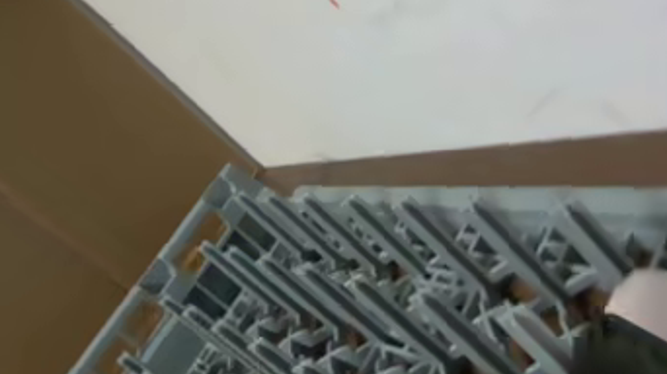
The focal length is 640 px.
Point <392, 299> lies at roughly 434 mm from the camera.
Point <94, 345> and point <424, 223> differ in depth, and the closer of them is point <424, 223>.
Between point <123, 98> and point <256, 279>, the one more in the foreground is point <256, 279>.
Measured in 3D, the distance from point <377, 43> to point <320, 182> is 227 mm.
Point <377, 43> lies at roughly 478 mm from the camera.
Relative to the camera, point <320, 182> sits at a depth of 675 mm.
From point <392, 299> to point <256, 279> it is 152 mm.
